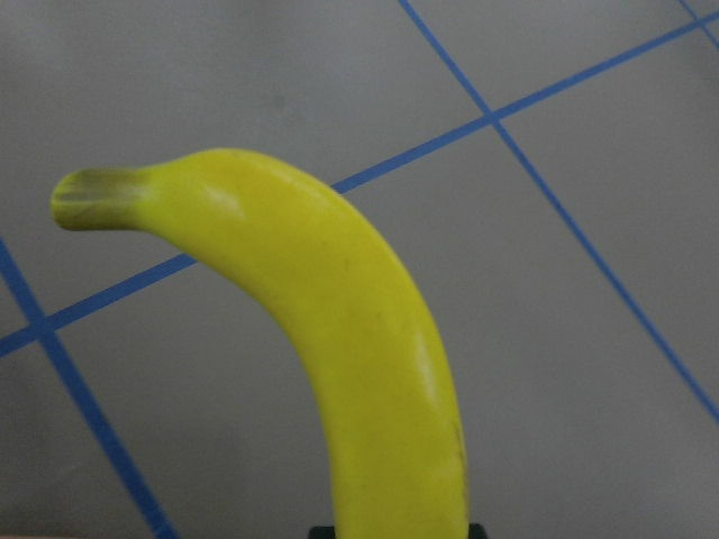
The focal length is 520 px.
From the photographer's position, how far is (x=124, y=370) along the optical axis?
0.32 meters

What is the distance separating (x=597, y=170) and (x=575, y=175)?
2.9cm

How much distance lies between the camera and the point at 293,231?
129 mm

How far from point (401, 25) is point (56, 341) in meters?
0.39

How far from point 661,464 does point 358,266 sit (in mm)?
396

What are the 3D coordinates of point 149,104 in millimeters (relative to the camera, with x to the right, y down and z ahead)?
(-153, -122, 380)

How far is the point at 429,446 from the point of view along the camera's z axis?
12.2 cm

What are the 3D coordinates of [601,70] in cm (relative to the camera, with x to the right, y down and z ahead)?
(25.7, -21.4, 55.2)

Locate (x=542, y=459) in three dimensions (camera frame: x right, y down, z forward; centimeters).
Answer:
(13.2, 13.6, 37.7)

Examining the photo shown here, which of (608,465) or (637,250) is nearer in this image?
(608,465)

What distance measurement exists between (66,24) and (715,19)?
737mm

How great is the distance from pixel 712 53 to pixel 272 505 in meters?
0.71

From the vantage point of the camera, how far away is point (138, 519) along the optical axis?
293 millimetres

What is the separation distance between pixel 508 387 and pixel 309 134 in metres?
0.25

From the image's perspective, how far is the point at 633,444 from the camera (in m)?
0.41

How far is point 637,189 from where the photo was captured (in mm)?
507

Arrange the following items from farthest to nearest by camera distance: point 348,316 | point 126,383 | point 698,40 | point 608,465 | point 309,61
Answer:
point 698,40, point 309,61, point 608,465, point 126,383, point 348,316

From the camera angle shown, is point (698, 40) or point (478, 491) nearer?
point (478, 491)

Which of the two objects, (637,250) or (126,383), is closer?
(126,383)

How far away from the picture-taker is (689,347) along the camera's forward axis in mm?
457

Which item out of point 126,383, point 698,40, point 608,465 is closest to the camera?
point 126,383

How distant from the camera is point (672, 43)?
610 millimetres

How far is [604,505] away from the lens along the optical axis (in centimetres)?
38.0
